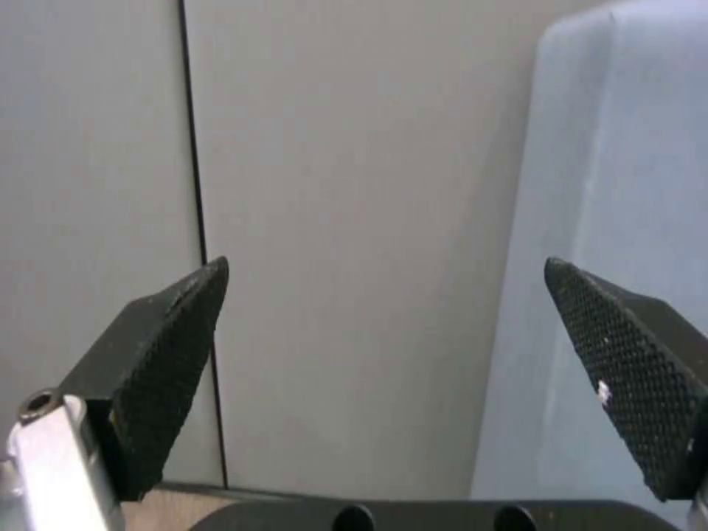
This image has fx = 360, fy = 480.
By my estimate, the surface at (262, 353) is 501 mm from the camera.
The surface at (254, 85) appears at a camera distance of 382 mm.
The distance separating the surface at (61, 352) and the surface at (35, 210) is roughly 170 mm.
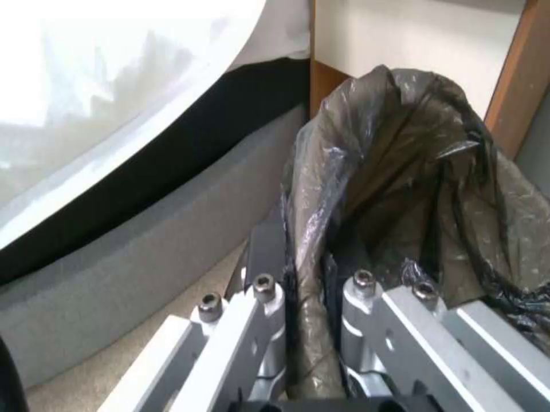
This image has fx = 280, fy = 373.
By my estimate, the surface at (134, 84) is 376 mm from the camera.
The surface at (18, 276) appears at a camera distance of 422 mm.
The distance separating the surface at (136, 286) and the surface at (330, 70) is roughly 543 mm.
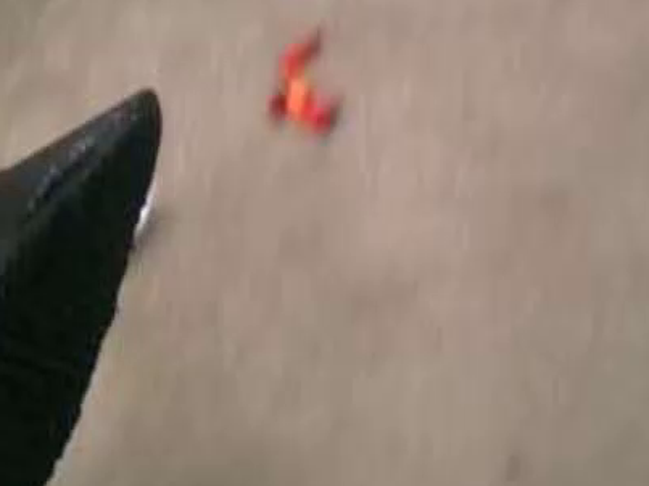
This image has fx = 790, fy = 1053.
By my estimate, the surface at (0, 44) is 888 mm from the camera.
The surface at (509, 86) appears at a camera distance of 695 mm.
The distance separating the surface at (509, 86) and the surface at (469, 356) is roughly 228 mm.
